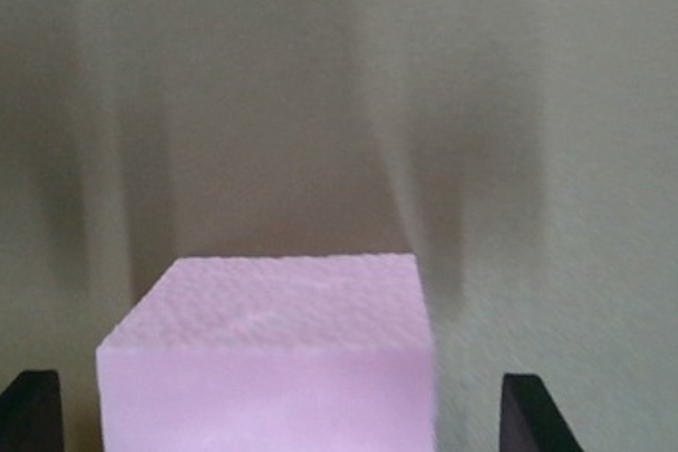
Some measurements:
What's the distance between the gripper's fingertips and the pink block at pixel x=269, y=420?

About 35 millimeters

